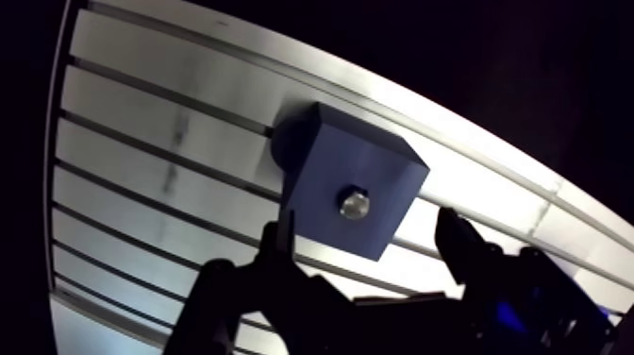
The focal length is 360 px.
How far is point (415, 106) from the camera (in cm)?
27.0
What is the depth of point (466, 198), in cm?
30.1
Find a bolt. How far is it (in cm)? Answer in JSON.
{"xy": [356, 203], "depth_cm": 21.8}
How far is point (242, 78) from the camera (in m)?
0.264
